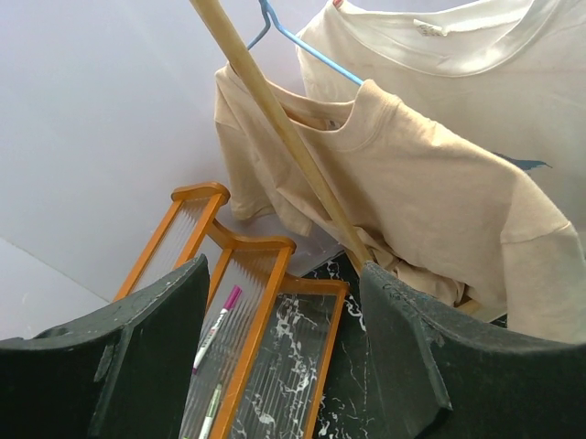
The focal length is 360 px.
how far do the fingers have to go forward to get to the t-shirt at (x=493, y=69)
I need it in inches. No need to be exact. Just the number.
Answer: 8
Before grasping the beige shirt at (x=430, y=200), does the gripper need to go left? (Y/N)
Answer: N
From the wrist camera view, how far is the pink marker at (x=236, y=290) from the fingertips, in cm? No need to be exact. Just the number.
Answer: 43
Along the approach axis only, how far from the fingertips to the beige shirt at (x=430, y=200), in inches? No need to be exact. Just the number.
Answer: 5
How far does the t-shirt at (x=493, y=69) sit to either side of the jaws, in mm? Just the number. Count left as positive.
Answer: -168
